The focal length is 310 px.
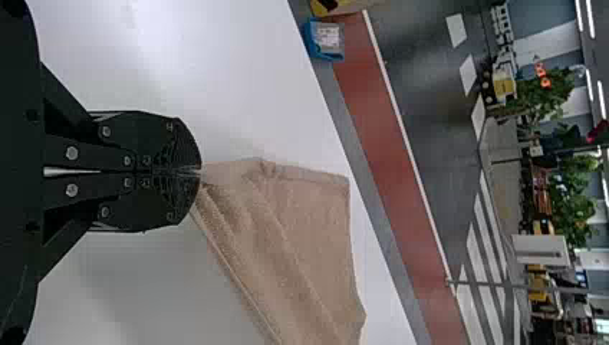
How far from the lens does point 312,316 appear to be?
0.352 m

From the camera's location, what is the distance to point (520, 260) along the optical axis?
6.392m

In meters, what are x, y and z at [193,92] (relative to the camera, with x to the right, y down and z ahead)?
(-0.109, -0.077, 0.303)

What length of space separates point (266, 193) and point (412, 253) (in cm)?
265.5

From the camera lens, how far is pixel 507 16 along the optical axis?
11.668 m

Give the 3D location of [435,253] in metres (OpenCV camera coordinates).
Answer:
(1.349, 0.849, 3.186)

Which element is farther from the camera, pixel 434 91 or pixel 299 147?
pixel 434 91

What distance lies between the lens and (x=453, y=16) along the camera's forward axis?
6099 millimetres

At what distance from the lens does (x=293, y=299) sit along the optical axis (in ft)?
1.114

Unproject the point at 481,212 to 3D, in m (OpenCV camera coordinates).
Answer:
(3.009, 0.695, 5.251)

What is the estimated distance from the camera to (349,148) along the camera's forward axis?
2123mm

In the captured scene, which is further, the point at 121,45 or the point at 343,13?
the point at 343,13

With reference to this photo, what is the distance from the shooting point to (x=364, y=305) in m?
0.467

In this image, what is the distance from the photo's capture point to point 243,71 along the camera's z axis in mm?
357

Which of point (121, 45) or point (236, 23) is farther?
point (236, 23)

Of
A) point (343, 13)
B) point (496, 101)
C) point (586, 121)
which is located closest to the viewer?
point (343, 13)

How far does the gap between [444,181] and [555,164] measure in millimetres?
9951

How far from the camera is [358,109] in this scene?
2.303 m

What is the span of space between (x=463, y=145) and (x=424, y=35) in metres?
1.897

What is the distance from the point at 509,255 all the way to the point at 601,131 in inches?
114.13

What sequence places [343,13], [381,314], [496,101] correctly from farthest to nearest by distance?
[496,101], [343,13], [381,314]

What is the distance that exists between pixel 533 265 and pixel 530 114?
3.469 m

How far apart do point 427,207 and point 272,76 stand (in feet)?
10.269
